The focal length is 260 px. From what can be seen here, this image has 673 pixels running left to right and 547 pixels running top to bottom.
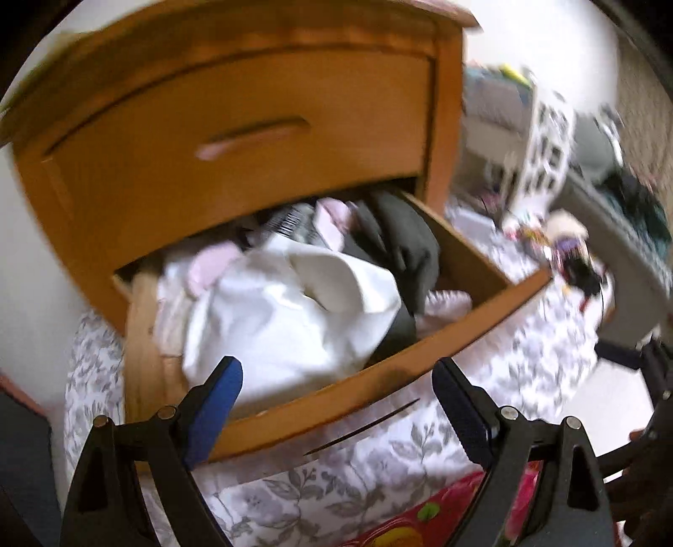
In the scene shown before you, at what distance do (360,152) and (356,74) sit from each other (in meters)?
0.078

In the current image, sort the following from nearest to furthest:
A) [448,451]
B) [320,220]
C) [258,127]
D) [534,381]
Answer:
[258,127] → [320,220] → [448,451] → [534,381]

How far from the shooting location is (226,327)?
0.652ft

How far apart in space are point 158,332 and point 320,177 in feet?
0.754

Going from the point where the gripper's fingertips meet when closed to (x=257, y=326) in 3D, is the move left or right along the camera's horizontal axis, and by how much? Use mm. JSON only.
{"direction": "left", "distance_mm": 60}

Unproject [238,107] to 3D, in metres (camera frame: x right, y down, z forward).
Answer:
(-0.073, -0.134, 0.148)

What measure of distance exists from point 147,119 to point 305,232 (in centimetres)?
17.1

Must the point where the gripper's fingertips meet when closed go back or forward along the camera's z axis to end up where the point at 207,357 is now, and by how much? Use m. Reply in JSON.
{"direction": "forward", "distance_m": 0.061}

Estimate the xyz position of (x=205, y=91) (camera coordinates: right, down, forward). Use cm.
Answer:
(-9.3, -14.0, 12.8)

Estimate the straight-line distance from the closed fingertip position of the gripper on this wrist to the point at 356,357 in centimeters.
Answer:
5.6

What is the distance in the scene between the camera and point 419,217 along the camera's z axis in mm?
242

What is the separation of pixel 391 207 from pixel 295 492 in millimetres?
372

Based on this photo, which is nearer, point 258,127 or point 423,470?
point 258,127

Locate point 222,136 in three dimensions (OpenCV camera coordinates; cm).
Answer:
(-8.7, -11.6, 16.1)

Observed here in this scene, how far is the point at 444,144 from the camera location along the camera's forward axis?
237 mm

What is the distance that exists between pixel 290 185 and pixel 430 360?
0.183 metres

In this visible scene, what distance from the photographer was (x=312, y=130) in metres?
0.187

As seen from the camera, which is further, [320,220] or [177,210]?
[320,220]

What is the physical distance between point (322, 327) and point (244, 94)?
0.189 m

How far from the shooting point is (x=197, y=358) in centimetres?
19.9

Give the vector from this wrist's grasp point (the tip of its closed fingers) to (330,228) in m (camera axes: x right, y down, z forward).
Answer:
(-0.004, -0.090, 0.106)

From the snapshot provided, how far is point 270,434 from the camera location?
0.111m

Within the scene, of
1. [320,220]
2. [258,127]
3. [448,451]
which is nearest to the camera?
[258,127]

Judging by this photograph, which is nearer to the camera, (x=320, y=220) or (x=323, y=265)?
(x=323, y=265)

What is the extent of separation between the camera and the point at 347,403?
0.123 meters

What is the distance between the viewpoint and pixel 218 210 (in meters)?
0.205

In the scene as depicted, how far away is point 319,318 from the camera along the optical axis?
0.653ft
